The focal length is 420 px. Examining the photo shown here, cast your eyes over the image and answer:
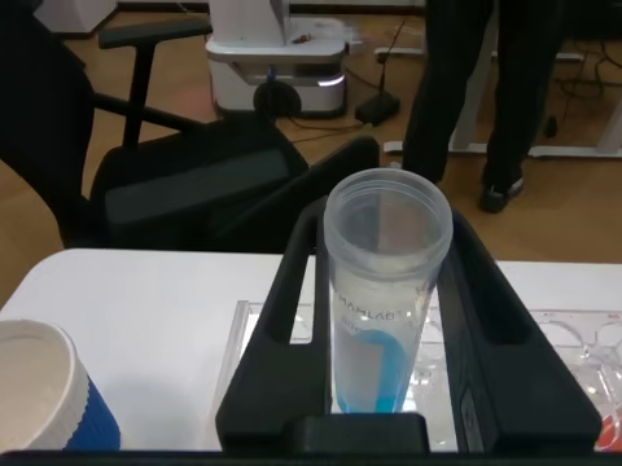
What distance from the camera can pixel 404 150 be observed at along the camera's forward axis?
1298mm

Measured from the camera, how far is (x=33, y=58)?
663mm

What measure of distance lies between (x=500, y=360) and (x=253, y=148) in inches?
35.33

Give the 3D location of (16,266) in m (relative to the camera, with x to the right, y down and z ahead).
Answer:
(-0.885, 0.100, 1.330)

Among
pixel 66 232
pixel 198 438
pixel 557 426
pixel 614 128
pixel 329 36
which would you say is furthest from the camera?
pixel 329 36

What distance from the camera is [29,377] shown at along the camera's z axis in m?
0.203

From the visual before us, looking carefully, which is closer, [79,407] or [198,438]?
[79,407]

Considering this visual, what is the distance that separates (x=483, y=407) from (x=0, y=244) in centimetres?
166.6

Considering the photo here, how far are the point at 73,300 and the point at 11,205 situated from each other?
1.486m

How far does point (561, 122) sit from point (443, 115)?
0.986 metres

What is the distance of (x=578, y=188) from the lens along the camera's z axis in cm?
145.2

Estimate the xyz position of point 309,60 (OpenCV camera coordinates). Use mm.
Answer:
(-4, -690, 1671)

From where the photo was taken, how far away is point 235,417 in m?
0.075

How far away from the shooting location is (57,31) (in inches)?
100.15

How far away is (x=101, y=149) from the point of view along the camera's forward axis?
5.856 ft

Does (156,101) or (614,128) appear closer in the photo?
(614,128)

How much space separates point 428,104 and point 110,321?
1.058 metres

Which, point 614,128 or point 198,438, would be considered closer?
point 198,438

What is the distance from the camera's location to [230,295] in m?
0.323

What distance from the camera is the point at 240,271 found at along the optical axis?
0.341 metres

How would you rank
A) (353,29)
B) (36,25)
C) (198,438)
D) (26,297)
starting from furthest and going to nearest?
(353,29) > (36,25) > (26,297) > (198,438)

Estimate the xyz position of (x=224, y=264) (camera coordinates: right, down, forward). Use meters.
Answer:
(-0.069, 0.026, 0.348)

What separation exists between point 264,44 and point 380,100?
1.770 feet
